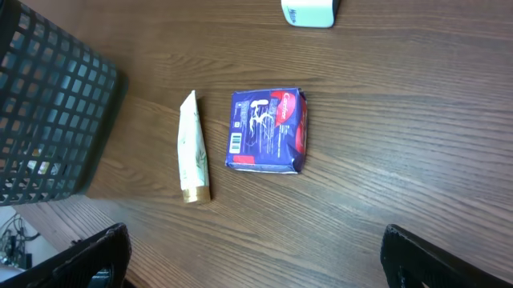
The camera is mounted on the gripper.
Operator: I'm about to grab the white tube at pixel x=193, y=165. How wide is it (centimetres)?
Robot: 5 centimetres
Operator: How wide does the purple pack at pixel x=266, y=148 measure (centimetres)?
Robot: 13 centimetres
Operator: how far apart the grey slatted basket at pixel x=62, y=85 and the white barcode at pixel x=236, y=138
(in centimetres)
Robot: 38 centimetres
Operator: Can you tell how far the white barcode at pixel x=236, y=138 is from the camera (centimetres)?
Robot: 42 centimetres
